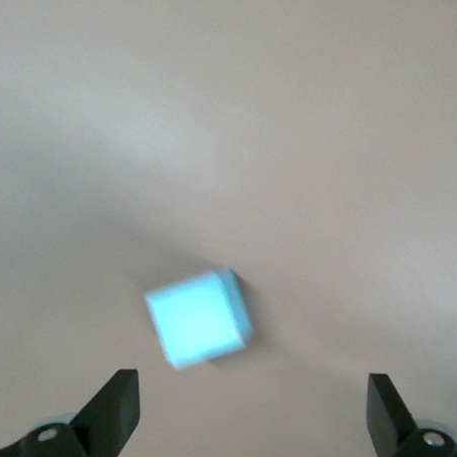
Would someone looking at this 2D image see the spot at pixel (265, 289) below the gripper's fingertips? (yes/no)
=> No
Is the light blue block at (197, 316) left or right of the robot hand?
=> left
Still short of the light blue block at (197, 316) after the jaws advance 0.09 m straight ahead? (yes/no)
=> Yes
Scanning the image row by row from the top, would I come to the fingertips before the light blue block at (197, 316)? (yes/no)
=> No
